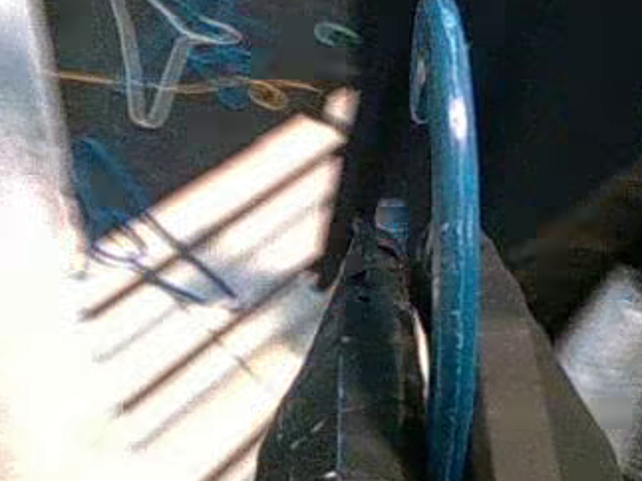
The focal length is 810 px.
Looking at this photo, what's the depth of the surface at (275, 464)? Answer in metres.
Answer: 0.074 metres
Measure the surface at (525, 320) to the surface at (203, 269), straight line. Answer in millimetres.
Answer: 952 millimetres
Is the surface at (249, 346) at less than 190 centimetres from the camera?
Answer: Yep
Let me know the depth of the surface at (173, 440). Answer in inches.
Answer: 35.0 inches
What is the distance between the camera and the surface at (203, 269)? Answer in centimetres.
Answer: 101.5 centimetres
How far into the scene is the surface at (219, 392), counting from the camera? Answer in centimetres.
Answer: 92.8 centimetres
